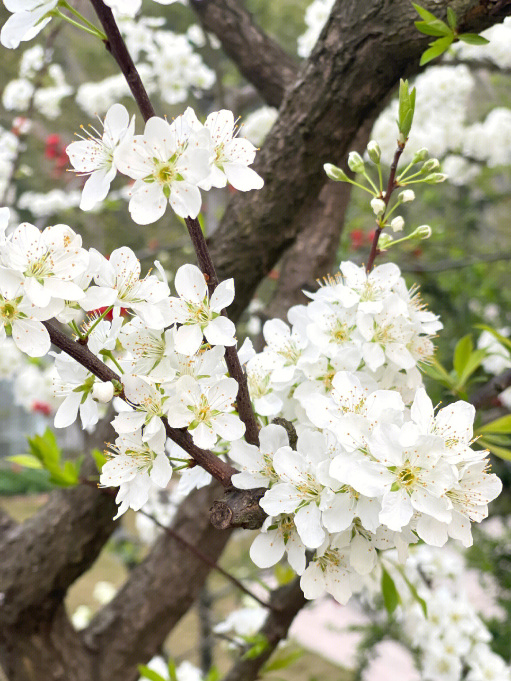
The plum blossom at x=164, y=170 is approximately 2 centimetres in width.
The knot on branch measures 1 centimetre across.
In reality, the flower cluster at x=358, y=437 is 5 centimetres wide.
Measured in 3D, the distance from the knot on branch at x=239, y=509 to the green leaf at x=405, y=108 is 10 centimetres.
Between the knot on branch and the leaf cluster at x=49, y=460, the more distant from the lens is the leaf cluster.
